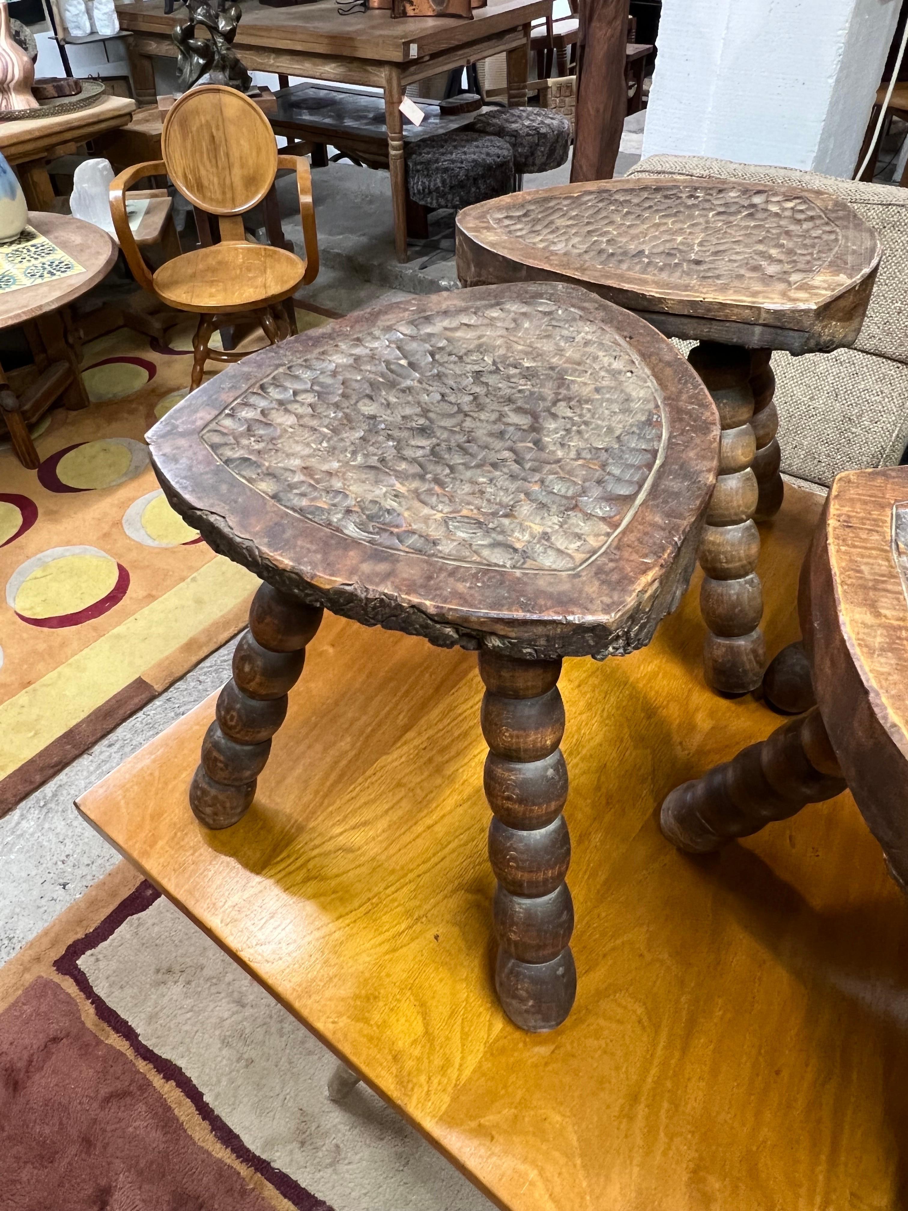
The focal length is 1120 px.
<question>What is the Euclidean distance between the point at (14, 1015) and the bobbin turned leg at pixel (527, 839)? A rough figure will do.</question>
<answer>641 millimeters.</answer>
<question>Say the depth of the point at (606, 527). A rough figure will do.</question>
<answer>710 millimeters.</answer>
<question>Measure the point at (606, 527) to the point at (259, 931), straight line. A rough figure will do.</question>
<answer>459 millimeters.</answer>
